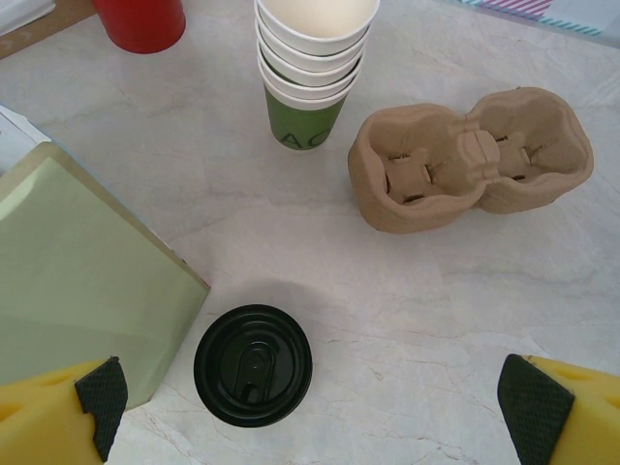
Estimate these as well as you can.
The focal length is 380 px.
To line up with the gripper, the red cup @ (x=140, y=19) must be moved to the right in this image.
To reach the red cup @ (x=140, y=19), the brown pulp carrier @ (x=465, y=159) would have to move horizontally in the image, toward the left.
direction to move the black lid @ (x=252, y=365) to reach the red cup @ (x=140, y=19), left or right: left
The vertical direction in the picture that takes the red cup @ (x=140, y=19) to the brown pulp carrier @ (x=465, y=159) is down.
